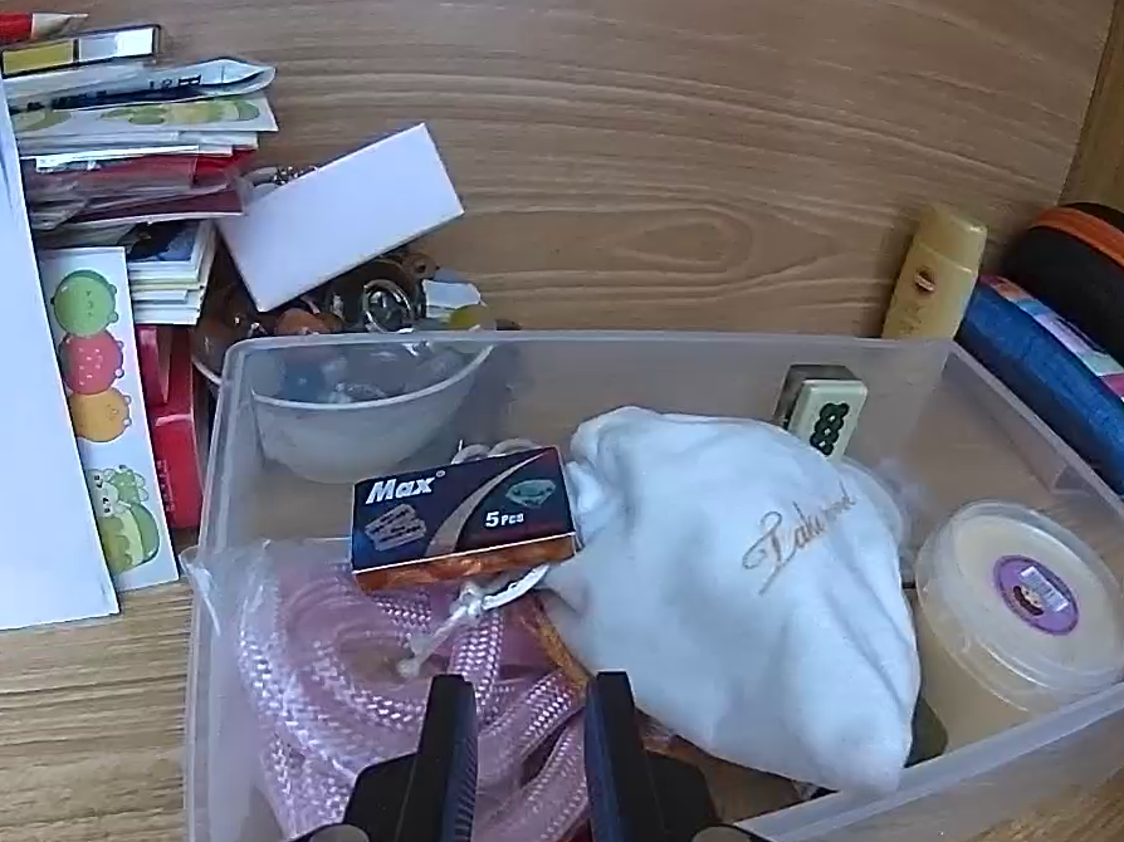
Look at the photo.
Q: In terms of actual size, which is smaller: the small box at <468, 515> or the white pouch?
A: The small box.
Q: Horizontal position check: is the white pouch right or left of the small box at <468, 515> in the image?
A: Right.
